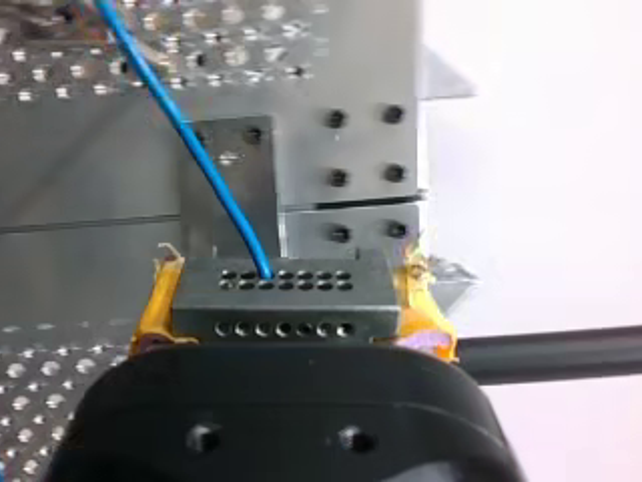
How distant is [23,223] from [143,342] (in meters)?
0.249

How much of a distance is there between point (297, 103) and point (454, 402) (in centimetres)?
25.7

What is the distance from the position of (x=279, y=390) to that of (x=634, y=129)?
35.0cm

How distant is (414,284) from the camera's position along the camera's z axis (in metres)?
0.129

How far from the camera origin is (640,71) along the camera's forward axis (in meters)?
0.355

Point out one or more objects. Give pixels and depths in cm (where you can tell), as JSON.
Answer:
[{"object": "blue cable", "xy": [187, 137]}, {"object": "grey connector", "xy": [291, 312], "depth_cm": 11.2}]

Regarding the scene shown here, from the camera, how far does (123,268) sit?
32.8 centimetres

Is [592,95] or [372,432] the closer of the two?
[372,432]

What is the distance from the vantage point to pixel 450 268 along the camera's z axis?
0.362m

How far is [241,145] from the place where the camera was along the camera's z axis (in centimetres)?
31.6

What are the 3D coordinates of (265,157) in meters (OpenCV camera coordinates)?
(-0.029, -0.044, 0.317)

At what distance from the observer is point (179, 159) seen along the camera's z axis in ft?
1.044

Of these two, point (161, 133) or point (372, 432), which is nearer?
point (372, 432)

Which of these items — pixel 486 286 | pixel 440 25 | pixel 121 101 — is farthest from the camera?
pixel 486 286

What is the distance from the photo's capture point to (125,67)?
1.015ft

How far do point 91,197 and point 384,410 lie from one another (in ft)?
0.926

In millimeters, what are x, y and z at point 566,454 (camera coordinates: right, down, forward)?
(158, 138, 398)

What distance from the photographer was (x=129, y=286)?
330 mm
